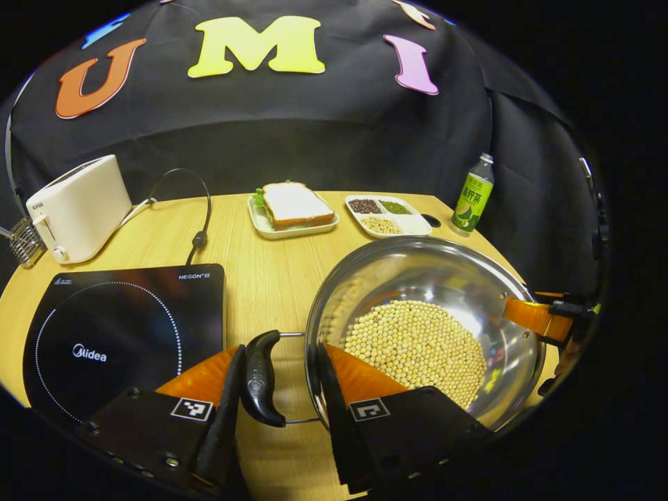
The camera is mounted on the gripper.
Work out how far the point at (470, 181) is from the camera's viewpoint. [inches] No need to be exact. Somewhere near 16 inches.
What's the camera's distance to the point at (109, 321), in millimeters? It's 126 millimeters away.
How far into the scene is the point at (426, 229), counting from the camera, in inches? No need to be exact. Roughly 17 inches.
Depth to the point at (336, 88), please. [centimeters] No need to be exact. 48 centimeters.
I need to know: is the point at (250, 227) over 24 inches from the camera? No.
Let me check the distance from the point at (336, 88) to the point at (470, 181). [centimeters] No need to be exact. Close to 45 centimeters.
